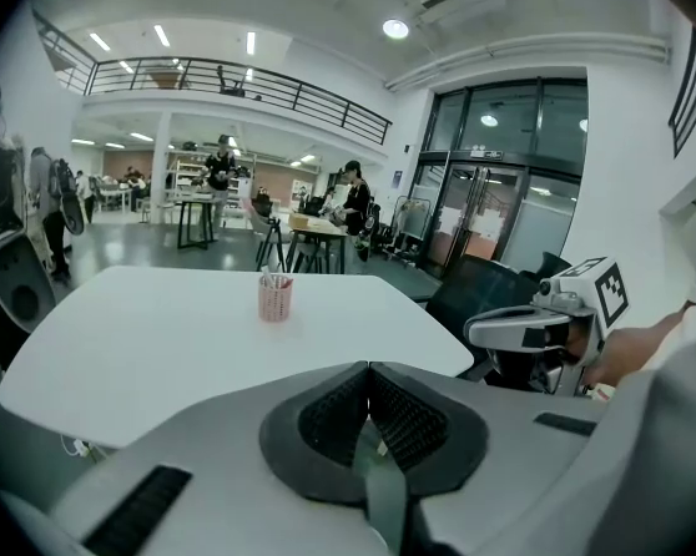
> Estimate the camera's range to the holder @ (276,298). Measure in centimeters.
About 44.7 cm from the camera.
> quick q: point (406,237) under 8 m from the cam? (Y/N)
Y
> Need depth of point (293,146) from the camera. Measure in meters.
The depth is 4.361 m.
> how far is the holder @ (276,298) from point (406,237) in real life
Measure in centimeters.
It comes to 430.5 cm.
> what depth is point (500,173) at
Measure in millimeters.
Roughly 2432 mm from the viewpoint.
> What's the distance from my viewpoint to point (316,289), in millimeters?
That's 689 mm.
